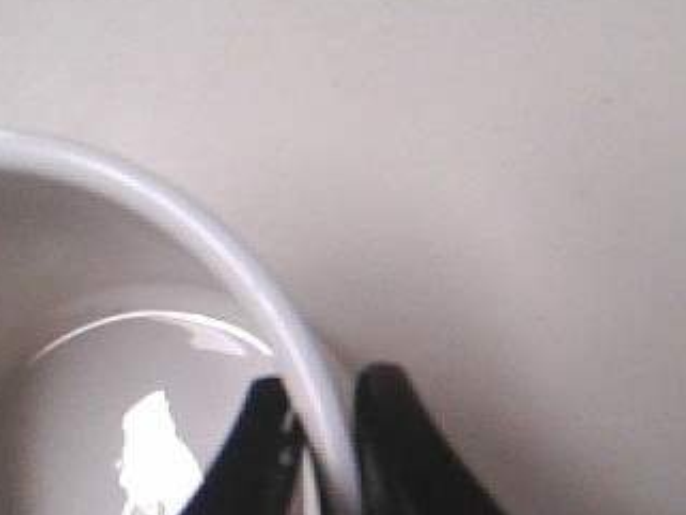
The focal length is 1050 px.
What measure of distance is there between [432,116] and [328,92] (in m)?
0.022

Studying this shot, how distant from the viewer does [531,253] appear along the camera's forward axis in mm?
206

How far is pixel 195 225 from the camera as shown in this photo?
0.362ft

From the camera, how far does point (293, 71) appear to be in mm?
215

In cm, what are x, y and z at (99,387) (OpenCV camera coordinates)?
(-4.1, 2.2, 17.8)

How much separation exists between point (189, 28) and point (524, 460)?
110mm

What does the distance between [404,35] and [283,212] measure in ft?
0.146

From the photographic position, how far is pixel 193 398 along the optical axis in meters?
0.178

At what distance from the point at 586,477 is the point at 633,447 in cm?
1.0

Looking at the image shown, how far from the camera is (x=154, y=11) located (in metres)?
0.220

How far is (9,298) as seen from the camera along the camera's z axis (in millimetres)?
161

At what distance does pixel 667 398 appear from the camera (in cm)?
20.0

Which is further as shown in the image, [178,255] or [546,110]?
[546,110]

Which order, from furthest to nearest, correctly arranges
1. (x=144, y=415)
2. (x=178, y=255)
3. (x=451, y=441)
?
(x=451, y=441)
(x=144, y=415)
(x=178, y=255)

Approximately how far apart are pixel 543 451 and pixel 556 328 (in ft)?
0.075

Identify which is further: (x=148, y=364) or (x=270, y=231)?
(x=270, y=231)

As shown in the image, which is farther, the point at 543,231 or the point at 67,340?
the point at 543,231

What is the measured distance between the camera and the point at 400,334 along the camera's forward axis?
206mm

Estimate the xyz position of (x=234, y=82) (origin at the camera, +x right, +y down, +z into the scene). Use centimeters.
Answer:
(-2.3, -3.6, 21.6)

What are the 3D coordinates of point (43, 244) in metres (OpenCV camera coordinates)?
(-0.042, -0.002, 0.146)

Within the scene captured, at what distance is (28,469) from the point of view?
0.177m

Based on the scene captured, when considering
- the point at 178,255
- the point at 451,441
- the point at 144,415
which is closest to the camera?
the point at 178,255

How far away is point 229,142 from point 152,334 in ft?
0.171
